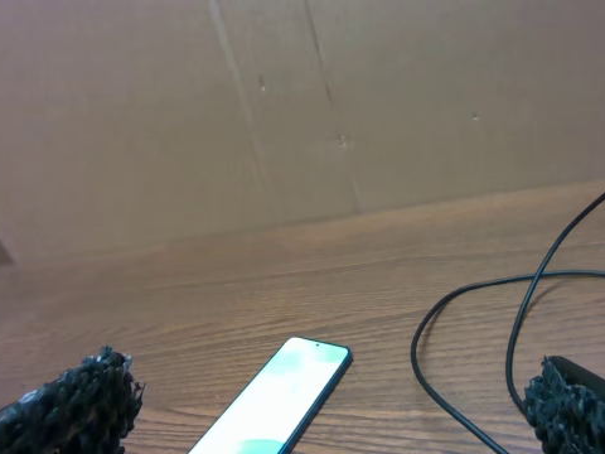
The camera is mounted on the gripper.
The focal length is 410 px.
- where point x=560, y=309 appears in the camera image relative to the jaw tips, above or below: Above.
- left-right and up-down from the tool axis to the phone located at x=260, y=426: Left by 6 centimeters and down by 20 centimeters.
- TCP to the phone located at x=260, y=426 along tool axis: 15 centimeters.
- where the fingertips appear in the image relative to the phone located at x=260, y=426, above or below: Above.
